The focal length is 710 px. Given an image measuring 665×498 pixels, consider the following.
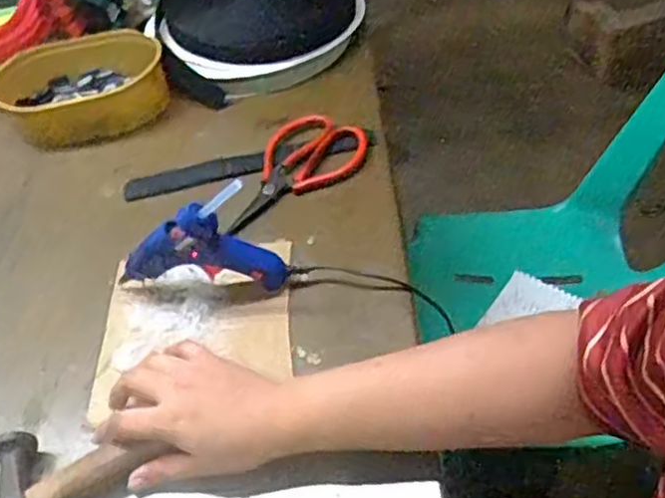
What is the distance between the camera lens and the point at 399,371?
1.542 feet

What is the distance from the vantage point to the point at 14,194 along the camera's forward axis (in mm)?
742

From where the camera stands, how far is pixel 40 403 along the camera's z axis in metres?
0.558

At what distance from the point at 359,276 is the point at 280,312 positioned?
0.240ft

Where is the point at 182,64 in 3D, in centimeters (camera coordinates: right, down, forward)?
(-16.8, -20.7, 79.8)

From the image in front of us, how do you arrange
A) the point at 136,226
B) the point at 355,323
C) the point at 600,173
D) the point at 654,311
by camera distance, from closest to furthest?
the point at 654,311 → the point at 355,323 → the point at 136,226 → the point at 600,173

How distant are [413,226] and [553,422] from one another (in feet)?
1.877

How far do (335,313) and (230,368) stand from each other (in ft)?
0.393

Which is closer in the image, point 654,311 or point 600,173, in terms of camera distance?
point 654,311

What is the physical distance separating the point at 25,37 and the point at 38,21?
1.06 inches

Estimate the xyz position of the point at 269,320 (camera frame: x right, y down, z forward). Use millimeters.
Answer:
(-52, 59, 584)

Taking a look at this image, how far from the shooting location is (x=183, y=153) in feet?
2.665

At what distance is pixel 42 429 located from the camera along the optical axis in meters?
0.537

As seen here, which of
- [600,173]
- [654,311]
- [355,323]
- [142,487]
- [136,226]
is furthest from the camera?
[600,173]

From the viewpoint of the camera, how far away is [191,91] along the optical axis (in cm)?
80.6

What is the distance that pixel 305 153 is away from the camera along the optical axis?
2.357 feet

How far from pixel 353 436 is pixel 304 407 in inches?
1.50

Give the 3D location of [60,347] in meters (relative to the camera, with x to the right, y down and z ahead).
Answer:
(-0.229, 0.083, 0.594)

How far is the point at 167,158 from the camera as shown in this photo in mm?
807

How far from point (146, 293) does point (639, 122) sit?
26.07 inches

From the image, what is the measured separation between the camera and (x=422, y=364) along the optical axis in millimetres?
469

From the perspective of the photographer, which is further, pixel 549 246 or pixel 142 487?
pixel 549 246

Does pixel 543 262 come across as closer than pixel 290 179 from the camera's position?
No
